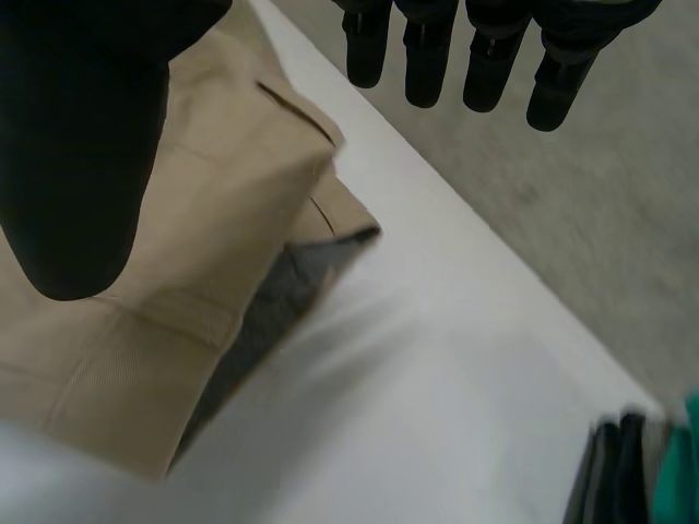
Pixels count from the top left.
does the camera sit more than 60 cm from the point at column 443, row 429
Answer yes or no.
No.
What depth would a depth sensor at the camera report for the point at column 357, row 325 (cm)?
31.8 cm.
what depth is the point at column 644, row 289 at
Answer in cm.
Around 56.0 cm.
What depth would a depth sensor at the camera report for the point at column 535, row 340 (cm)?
Roughly 47.5 cm.
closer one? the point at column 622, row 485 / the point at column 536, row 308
The point at column 622, row 485 is closer.
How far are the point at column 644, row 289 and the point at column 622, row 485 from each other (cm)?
Around 34.0 cm.
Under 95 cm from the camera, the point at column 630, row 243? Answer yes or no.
Yes.
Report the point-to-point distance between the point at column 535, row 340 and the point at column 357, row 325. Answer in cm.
Somewhere around 25.9 cm.
